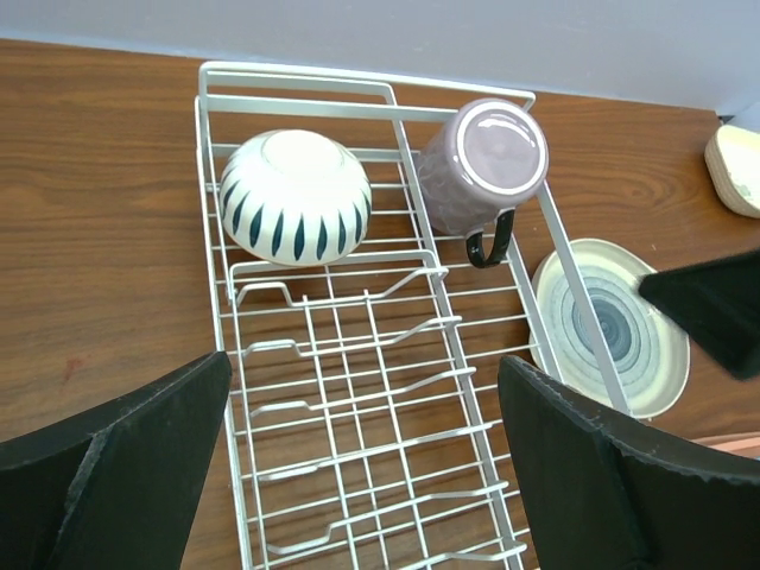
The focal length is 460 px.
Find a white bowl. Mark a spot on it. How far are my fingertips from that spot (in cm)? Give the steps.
Where the fingertips would meet: pixel (362, 365), depth ≈ 14.8 cm
White bowl: pixel (293, 192), depth ≈ 29.7 cm
Ahead = object depth − fingertip depth = 29.7 − 14.8 = 14.9 cm
Right of the fingertips ≈ -5.2 cm
Down from the fingertips ≈ -8.6 cm
Straight-line distance = √(ahead² + right² + down²) = √(14.9² + (-5.2)² + (-8.6)²) = 18.0 cm
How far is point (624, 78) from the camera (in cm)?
61.6
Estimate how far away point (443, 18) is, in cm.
47.2
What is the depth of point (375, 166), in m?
0.464
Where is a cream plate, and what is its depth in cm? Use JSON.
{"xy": [647, 344], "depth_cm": 48.1}
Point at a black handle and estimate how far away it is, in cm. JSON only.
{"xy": [502, 236], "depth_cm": 34.9}
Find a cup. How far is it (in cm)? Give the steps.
Location: (483, 165)
Edges: (448, 233), (514, 104)
Apparent size = √((514 − 448)² + (233 − 104)²) = 145 px
True size ≈ 11.1 cm
Depth = focal length × true size / apparent size = 460 × 11.1 / 145 = 35.2 cm
